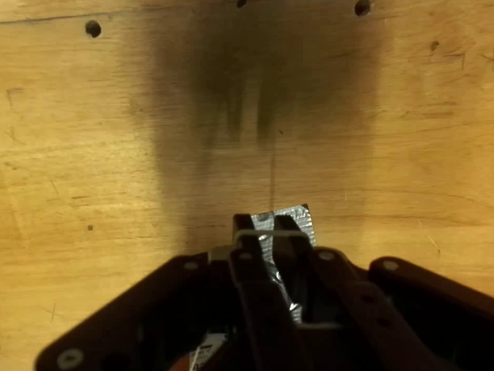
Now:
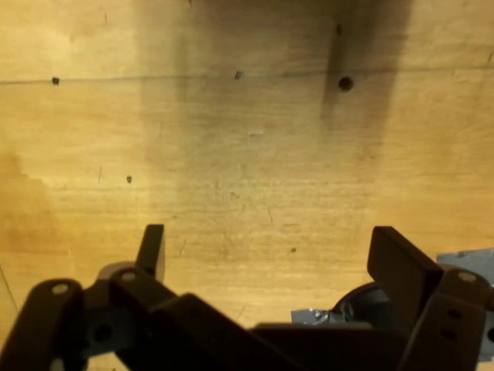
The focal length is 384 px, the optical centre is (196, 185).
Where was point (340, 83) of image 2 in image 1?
[87, 28]
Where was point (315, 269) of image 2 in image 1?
[121, 250]
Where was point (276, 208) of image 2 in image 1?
[60, 179]
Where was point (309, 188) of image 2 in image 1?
[88, 151]
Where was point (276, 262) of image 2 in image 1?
[77, 246]
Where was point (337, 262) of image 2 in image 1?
[141, 239]
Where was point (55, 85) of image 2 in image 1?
out of view
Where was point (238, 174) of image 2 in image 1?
[9, 140]
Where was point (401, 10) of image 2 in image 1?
out of view
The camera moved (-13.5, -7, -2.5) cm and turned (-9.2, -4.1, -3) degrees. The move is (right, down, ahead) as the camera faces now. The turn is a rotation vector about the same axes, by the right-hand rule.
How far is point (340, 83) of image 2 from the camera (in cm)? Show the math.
Match in image 1: (87, 28)
Lens distortion: small
Corrected for the turn = (87, 28) rotated by (9.2, 4.1, 3) degrees = (119, -51)
Parallax in x = 119 - 340 = -221 px
Pixels from centre = 119 - 196 = -77 px
Depth = (focal length * move right - pixels from centre * move ahead) / parallax = (384 * (-13.5) - (-77) * (-2.5)) / (-221) = (-5184 - 192.5) / (-221) = -5376.5 / (-221) = 24.3 cm
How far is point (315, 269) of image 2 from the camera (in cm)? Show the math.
Match in image 1: (121, 250)
Lens distortion: small
Corrected for the turn = (121, 250) rotated by (9.2, 4.1, 3) degrees = (148, 184)
Parallax in x = 148 - 315 = -167 px
Pixels from centre = 148 - 196 = -48 px
Depth = (focal length * move right - pixels from centre * move ahead) / parallax = (384 * (-13.5) - (-48) * (-2.5)) / (-167) = (-5184 - 120) / (-167) = -5304 / (-167) = 31.8 cm
